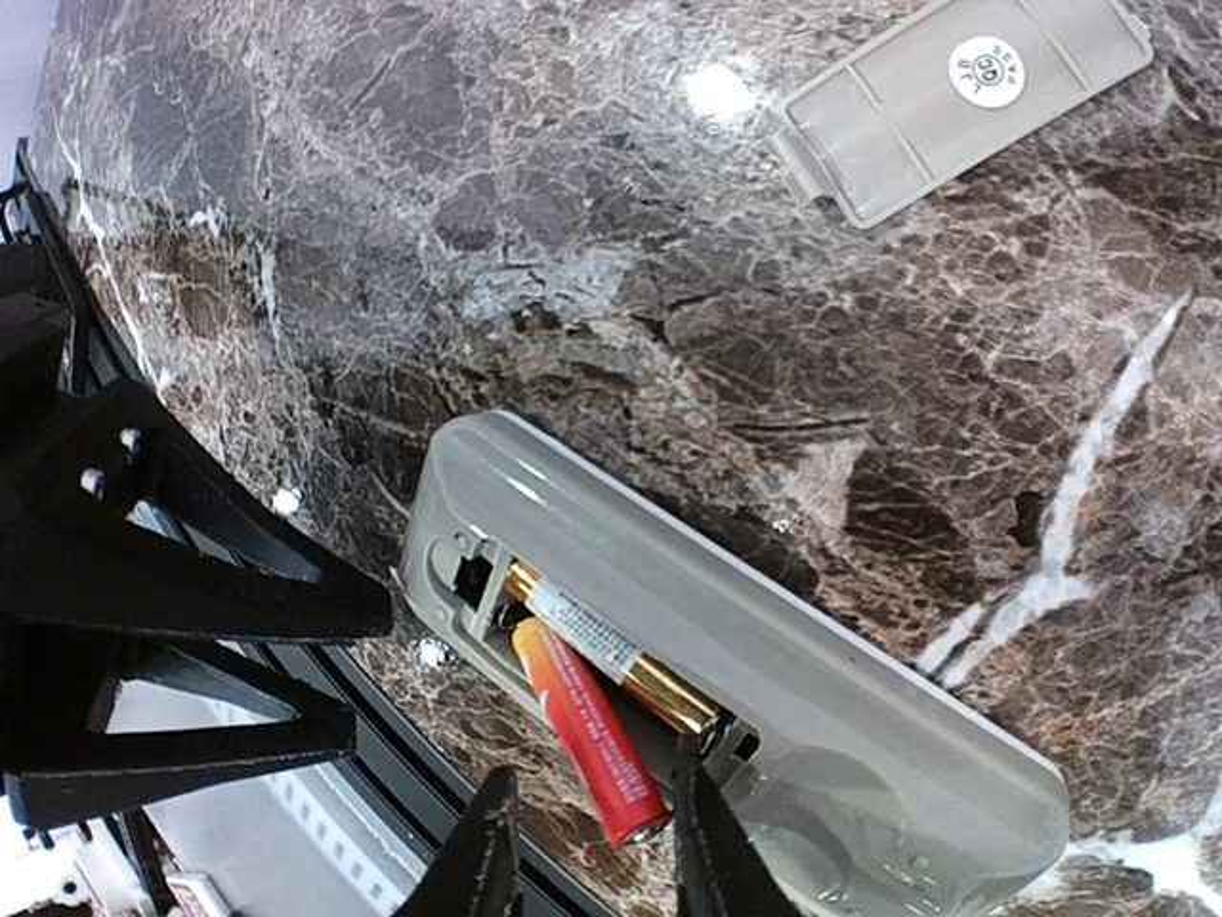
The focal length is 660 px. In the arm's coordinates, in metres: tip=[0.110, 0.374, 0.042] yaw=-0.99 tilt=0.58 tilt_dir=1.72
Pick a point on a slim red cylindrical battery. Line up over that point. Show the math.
Slim red cylindrical battery: at (579, 711)
Where the gripper would land: (595, 792)
Offset right in the picture ≈ -0.007 m
Offset up in the picture ≈ 0.009 m
Picture right, in the arm's axes = (cos(yaw), sin(yaw)) = (cos(-0.99), sin(-0.99)) = (0.549, -0.836)
Picture up, in the arm's axes = (-sin(yaw), cos(yaw)) = (0.836, 0.549)
Move = offset right × picture right + offset up × picture up = -0.007 × (0.549, -0.836) + 0.009 × (0.836, 0.549) = (0.004, 0.011) m
Goal = tip + move = (0.110, 0.374) + (0.004, 0.011) = (0.114, 0.385) m
Length of the move = √(0.004² + 0.011²) = 0.012 m
Lined up before the move (within 0.02 m)? 0.012 < 0.02, so yes
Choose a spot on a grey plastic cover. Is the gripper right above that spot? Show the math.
Grey plastic cover: at (969, 75)
Where the gripper would land: (595, 792)
Offset right in the picture ≈ 0.046 m
Offset up in the picture ≈ 0.109 m
Picture right, in the arm's axes = (cos(yaw), sin(yaw)) = (cos(-0.99), sin(-0.99)) = (0.549, -0.836)
Picture up, in the arm's axes = (-sin(yaw), cos(yaw)) = (0.836, 0.549)
Move = offset right × picture right + offset up × picture up = 0.046 × (0.549, -0.836) + 0.109 × (0.836, 0.549) = (0.116, 0.021) m
Goal = tip + move = (0.110, 0.374) + (0.116, 0.021) = (0.226, 0.395) m
Length of the move = √(0.116² + 0.021²) = 0.118 m
Lined up (within 0.02 m)? 0.118 ≥ 0.02, so no
